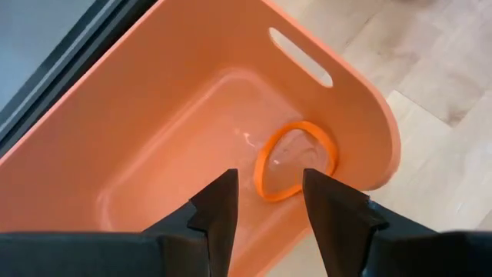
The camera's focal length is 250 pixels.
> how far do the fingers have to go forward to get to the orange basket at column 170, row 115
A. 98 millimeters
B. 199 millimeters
A
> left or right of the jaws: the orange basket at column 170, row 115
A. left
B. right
A
